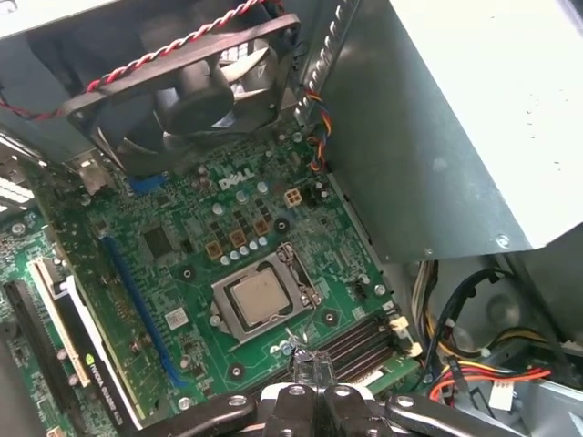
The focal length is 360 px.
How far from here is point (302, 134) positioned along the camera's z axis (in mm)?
281

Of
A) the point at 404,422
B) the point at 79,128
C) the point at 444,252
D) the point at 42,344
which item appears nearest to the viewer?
the point at 404,422

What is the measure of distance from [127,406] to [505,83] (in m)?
0.221

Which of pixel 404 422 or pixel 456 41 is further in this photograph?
pixel 456 41

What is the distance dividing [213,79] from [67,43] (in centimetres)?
5.6

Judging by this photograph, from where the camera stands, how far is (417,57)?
0.144 metres

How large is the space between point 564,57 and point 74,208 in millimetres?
260

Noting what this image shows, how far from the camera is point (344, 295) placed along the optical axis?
266 mm

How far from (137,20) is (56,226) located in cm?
11.3

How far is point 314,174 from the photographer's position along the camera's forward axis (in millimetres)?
277

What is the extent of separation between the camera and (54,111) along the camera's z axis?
143 millimetres

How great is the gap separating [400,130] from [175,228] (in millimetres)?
164

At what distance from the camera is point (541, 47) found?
15.0 centimetres

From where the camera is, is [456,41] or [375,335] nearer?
[456,41]

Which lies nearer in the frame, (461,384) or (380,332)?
(461,384)

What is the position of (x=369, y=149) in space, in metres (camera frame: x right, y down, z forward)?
(0.047, -0.044, 0.218)

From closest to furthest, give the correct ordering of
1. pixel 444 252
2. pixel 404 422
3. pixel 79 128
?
pixel 404 422 → pixel 79 128 → pixel 444 252

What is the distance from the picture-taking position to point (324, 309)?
26.2 cm

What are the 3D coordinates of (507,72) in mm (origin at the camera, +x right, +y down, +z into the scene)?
(88, -62, 146)

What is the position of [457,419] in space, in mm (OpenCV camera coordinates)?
(39, 46, 84)

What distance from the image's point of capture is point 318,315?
0.261 m

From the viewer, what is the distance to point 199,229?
258 mm

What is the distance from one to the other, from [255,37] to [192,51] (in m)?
0.024
